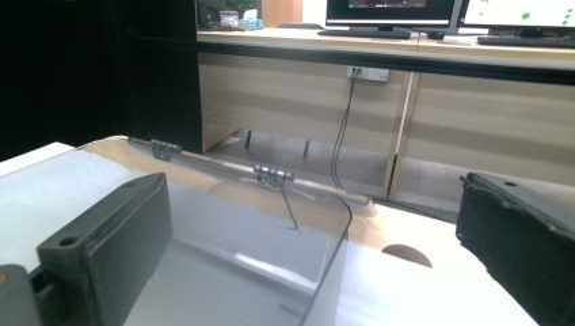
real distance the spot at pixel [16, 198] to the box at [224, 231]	0.278 metres.
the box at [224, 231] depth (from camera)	0.267 metres.
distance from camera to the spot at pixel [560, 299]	0.060 metres.
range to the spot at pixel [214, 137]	2.095 metres.
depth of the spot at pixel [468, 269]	0.284 metres.
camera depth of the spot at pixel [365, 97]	1.299 metres.
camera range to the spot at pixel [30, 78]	1.066 metres.
